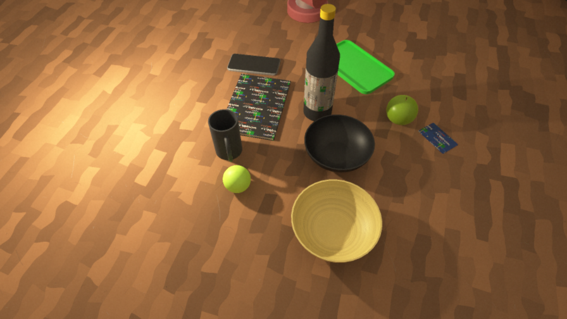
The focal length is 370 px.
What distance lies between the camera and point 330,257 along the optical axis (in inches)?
28.57

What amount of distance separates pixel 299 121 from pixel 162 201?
15.53 inches

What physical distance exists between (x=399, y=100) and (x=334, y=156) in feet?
0.704

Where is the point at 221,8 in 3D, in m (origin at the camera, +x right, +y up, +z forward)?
(-0.214, 0.517, 1.255)

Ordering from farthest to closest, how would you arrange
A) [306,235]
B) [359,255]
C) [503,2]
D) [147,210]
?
[503,2] > [147,210] > [306,235] > [359,255]

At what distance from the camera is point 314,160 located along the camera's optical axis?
82.5cm

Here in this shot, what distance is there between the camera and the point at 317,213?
79.9cm

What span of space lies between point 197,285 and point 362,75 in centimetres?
71.4

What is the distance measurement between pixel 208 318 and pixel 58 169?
0.521 metres

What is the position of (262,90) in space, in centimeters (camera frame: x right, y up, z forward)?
(-5.9, 19.0, 101.1)

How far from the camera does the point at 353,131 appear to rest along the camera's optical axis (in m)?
0.910

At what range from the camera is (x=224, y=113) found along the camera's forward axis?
2.773 feet

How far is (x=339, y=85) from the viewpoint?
1.035 m

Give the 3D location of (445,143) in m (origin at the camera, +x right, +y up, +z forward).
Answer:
(0.404, 0.040, 0.914)

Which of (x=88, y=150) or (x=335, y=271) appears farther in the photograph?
(x=88, y=150)

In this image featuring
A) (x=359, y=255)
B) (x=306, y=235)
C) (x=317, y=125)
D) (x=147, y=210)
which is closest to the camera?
(x=359, y=255)

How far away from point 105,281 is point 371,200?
557mm

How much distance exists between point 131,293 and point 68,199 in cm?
28.4

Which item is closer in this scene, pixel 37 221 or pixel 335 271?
pixel 335 271

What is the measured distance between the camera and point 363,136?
35.16 inches

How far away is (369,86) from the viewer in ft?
3.374

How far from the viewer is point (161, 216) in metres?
0.803

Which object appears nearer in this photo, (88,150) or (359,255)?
(359,255)
